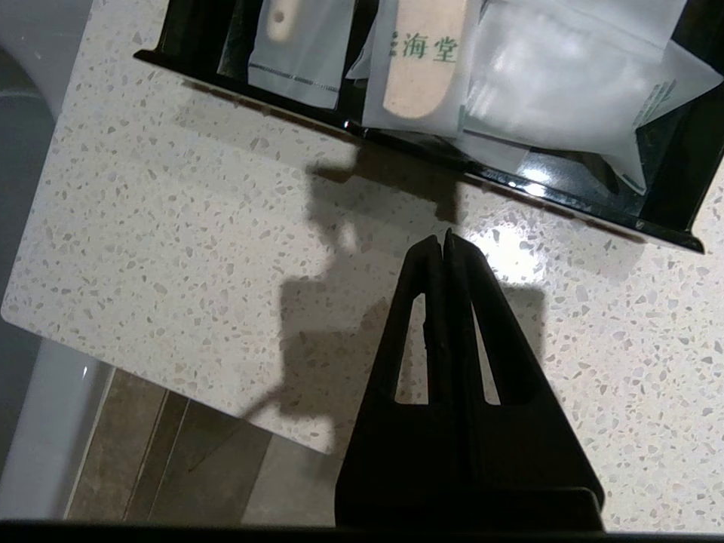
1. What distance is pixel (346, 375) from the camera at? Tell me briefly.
Maybe 0.230 m.
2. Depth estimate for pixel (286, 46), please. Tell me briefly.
Depth: 0.208 m.
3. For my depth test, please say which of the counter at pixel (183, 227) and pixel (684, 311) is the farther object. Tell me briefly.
I think the counter at pixel (183, 227).
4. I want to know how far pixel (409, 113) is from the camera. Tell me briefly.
Looks like 0.186 m.
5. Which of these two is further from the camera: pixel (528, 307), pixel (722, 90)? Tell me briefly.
It would be pixel (528, 307).
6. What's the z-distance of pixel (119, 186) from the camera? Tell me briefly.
It's 0.244 m away.
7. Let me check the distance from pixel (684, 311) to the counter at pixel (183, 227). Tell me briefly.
Best guess: 0.231 m.
